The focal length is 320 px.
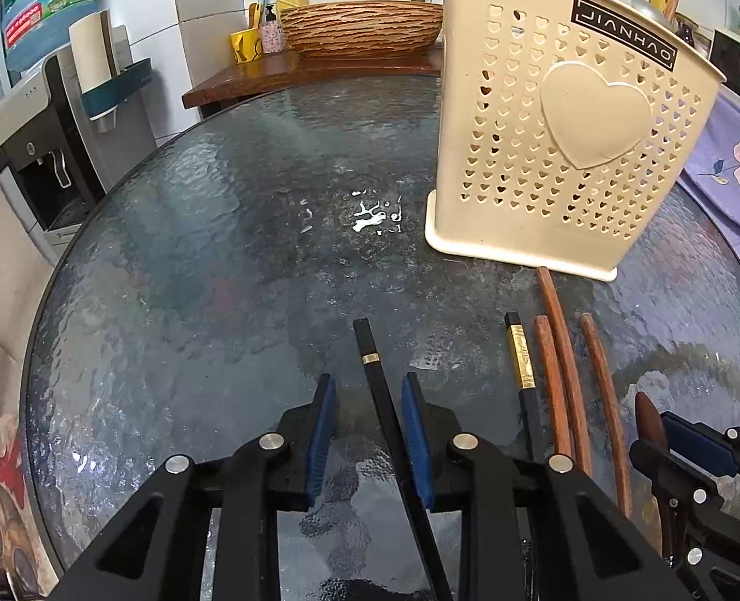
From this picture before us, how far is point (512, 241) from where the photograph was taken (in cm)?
16.2

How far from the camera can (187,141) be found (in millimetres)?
307

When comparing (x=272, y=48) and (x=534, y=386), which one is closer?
(x=534, y=386)

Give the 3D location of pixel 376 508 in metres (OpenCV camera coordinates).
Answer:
(0.002, 0.078, 0.101)

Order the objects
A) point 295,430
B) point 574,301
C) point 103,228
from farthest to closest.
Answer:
point 103,228
point 574,301
point 295,430

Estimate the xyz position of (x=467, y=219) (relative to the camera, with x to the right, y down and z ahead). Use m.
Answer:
(0.051, -0.043, 0.158)

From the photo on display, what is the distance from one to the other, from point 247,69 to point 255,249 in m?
0.70

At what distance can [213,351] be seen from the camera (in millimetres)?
142

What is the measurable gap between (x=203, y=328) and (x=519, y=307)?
0.17 m

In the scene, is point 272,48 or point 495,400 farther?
point 272,48

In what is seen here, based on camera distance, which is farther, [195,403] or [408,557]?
[195,403]

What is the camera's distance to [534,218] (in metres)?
0.15

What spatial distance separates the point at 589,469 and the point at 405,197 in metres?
0.20

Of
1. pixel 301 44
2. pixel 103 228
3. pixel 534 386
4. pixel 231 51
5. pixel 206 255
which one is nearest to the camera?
pixel 534 386

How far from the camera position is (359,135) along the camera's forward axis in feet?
0.92

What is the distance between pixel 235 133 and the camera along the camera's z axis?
0.998 feet

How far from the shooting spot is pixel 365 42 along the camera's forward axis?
1.571 feet

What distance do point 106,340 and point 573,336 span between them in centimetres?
27.0

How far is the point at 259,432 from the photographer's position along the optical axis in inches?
4.69

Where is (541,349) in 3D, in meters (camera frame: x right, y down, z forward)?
(0.082, 0.024, 0.136)

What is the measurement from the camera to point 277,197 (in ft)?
0.71

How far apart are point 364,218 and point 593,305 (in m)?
0.15

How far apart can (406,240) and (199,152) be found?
259 millimetres
